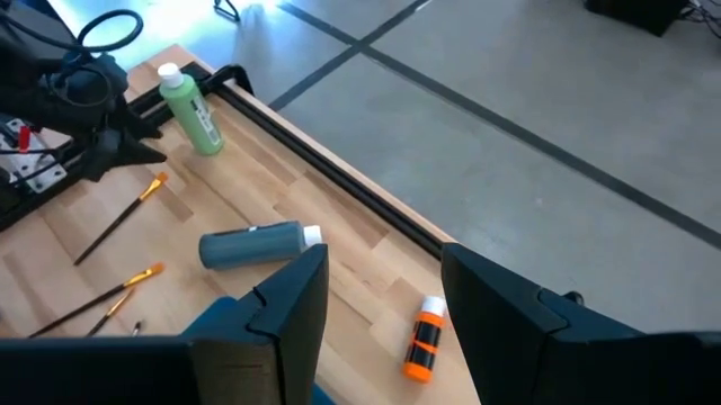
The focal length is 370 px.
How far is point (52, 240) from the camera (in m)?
0.55
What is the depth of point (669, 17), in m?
2.02
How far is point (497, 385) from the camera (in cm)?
7.6
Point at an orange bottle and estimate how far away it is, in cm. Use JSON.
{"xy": [421, 353], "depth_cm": 42.6}
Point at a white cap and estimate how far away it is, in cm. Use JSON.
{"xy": [169, 71], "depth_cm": 50.7}
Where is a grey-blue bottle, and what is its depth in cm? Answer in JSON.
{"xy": [274, 242], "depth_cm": 49.0}
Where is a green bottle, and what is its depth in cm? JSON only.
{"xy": [181, 95], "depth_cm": 52.3}
